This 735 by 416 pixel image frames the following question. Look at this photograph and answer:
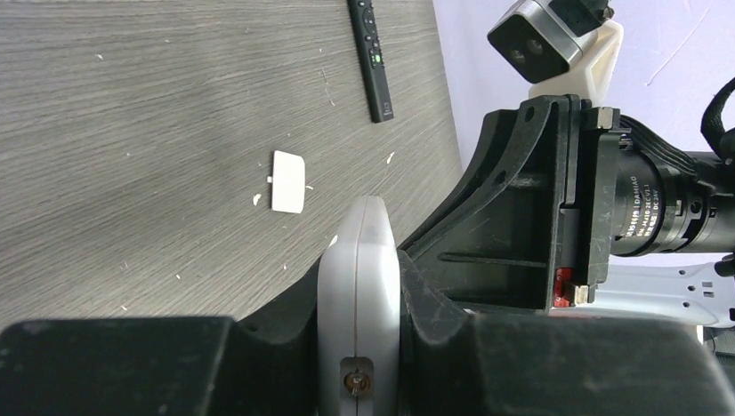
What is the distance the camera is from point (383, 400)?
73mm

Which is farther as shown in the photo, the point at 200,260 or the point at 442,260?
the point at 200,260

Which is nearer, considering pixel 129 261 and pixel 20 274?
pixel 20 274

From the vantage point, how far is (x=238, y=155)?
0.928 feet

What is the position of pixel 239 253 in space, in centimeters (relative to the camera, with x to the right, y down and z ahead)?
(-9.3, 3.3, 28.0)

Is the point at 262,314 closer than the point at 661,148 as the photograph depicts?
Yes

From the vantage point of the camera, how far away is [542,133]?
0.574 ft

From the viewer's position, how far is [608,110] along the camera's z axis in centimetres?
16.0

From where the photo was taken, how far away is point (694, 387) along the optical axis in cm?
3.1

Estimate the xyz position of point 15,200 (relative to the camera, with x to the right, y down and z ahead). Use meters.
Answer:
(-0.159, -0.003, 0.173)

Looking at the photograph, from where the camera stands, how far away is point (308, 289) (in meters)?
0.096

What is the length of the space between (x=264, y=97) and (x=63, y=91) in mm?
140

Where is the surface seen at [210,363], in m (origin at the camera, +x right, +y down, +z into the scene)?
(-0.013, 0.013, 0.032)

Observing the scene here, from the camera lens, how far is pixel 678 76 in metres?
0.577

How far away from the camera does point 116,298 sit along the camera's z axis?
0.206 meters

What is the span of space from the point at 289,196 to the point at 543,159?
209mm

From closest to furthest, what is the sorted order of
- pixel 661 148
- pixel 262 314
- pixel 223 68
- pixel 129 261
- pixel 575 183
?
pixel 262 314 < pixel 575 183 < pixel 661 148 < pixel 129 261 < pixel 223 68

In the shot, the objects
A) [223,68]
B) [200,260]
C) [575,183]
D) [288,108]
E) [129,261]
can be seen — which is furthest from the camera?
[288,108]

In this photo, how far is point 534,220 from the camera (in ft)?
0.595

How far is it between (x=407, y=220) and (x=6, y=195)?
0.414m

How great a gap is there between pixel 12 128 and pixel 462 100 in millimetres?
658

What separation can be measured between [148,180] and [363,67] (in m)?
0.284

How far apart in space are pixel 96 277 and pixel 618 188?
26.5 centimetres
